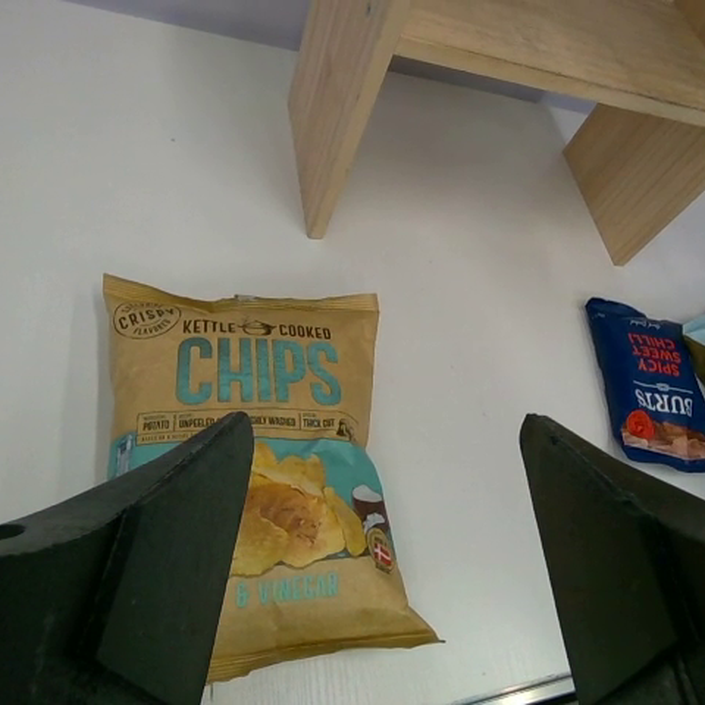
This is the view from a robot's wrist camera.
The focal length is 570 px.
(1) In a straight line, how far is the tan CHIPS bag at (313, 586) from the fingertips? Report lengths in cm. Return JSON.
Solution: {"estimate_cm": 22.1}
